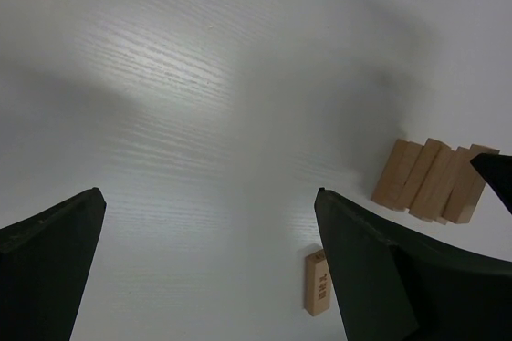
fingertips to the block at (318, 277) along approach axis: 5.8 cm
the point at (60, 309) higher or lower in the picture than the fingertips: lower
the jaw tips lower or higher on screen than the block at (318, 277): higher
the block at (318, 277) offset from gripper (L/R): 10.7 cm to the right
